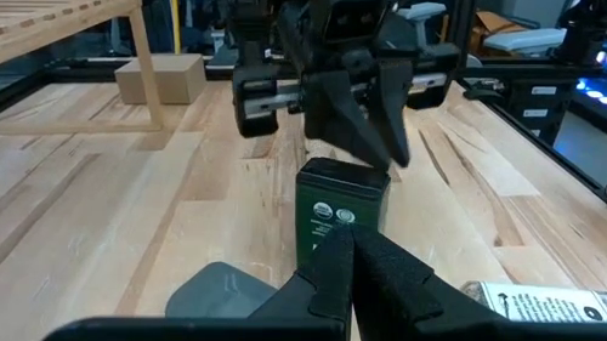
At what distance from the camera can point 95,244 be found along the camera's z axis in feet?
1.088

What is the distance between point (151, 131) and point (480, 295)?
0.451 metres

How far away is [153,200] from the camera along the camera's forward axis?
387 mm

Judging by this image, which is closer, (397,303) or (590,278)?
(397,303)

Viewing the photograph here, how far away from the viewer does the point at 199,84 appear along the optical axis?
0.660 metres

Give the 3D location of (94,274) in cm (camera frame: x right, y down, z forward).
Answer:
(-16.2, 8.1, 30.1)

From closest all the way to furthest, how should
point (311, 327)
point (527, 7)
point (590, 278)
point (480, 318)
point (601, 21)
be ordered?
point (311, 327)
point (480, 318)
point (590, 278)
point (601, 21)
point (527, 7)

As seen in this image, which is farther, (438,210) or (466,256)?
(438,210)

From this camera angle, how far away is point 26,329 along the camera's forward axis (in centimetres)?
25.8

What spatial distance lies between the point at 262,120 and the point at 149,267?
0.478ft

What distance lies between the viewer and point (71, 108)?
60.9 centimetres

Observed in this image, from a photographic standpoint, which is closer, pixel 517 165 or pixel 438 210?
pixel 438 210

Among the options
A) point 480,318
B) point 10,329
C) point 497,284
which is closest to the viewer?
point 480,318

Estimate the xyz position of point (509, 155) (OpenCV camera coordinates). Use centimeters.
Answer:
(24.4, -1.7, 46.5)

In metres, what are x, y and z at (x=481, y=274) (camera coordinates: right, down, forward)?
(0.136, 0.080, 0.298)

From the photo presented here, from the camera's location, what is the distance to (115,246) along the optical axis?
1.077ft

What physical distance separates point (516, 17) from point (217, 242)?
1.414 m

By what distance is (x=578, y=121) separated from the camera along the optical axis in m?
2.223

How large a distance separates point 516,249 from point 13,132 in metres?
0.611

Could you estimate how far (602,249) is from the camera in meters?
0.321

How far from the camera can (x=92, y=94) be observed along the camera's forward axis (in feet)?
2.189

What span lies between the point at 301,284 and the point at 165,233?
30.2cm

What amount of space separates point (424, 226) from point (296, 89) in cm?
16.8
